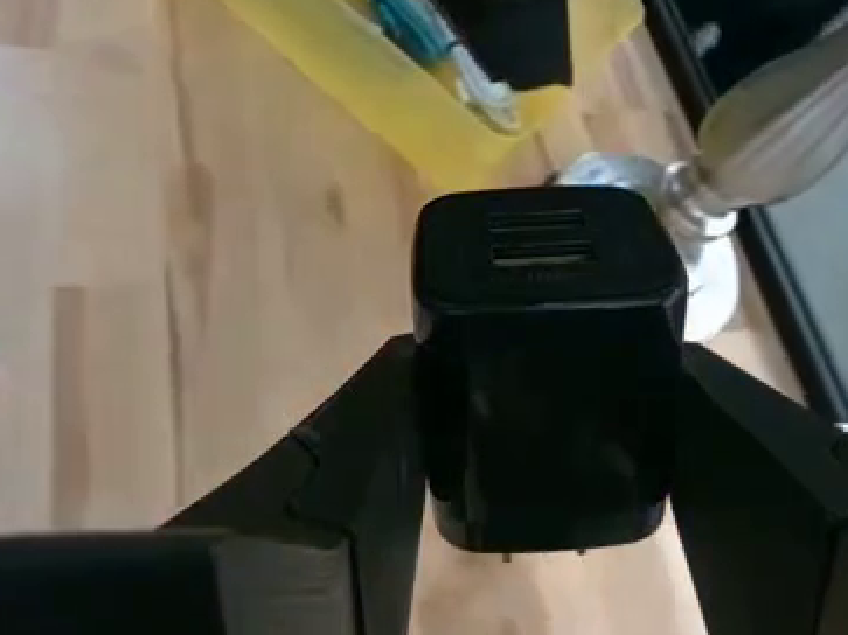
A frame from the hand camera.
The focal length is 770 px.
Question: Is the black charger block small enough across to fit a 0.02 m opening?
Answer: No.

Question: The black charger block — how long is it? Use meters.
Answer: 0.048 m end to end.

